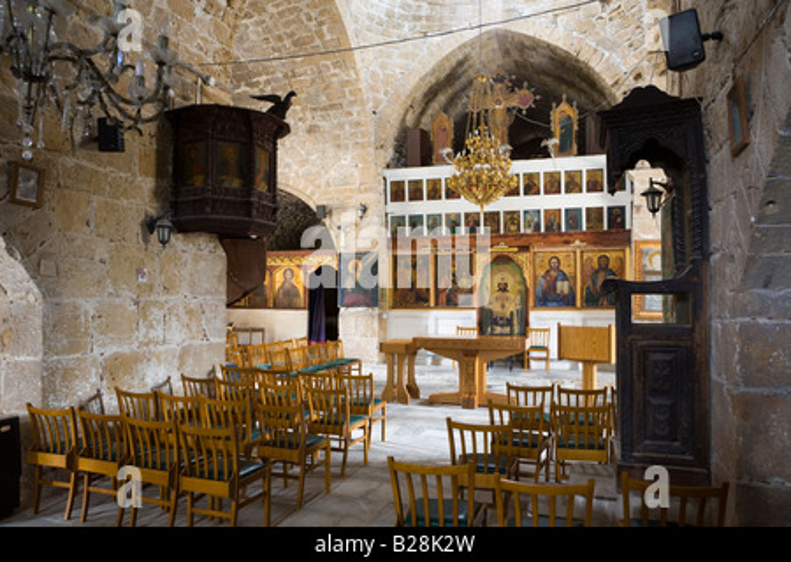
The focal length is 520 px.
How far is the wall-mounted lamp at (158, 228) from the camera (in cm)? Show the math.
Opposite edges: (165, 212), (165, 247)
Physical size ~ 35.3 cm
Size in the image = 247 - 212 = 35 px
Distance = focal length * physical size / size in the image = 520 * 35.3 / 35 = 524.5 cm
